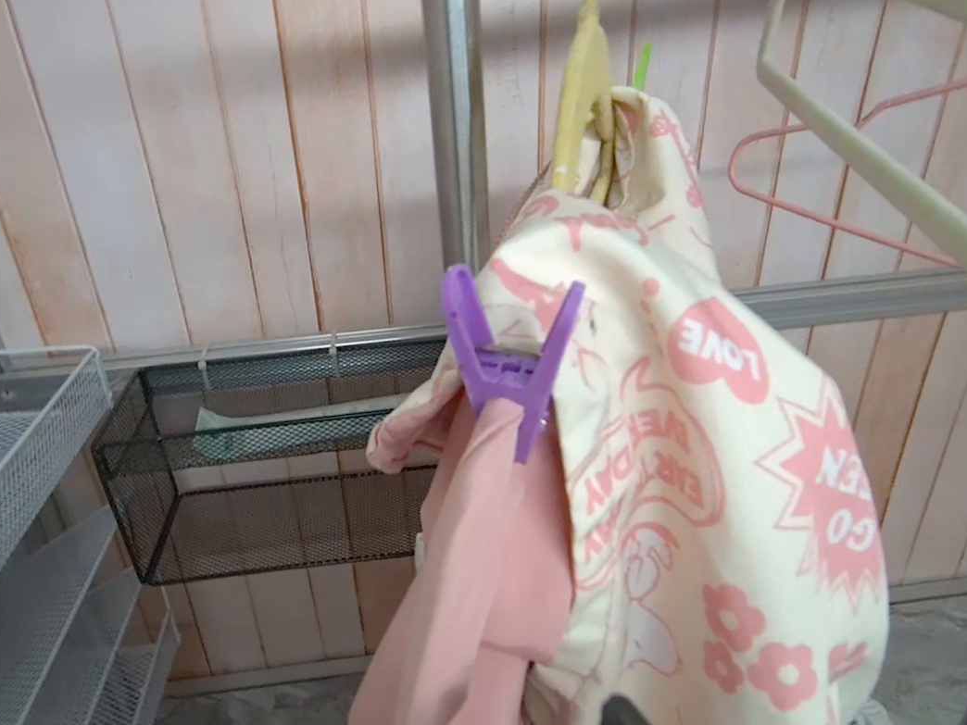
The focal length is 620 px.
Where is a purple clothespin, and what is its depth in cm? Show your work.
Location: (507, 373)
Edges: (450, 343), (557, 375)
Apparent size = √((557 − 450)² + (375 − 343)²) = 112 px
Real size ≈ 2.3 cm
Depth = focal length × real size / apparent size = 620 × 2.3 / 112 = 12.7 cm
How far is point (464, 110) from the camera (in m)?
0.211
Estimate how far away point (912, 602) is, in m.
0.735
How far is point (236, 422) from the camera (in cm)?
46.2
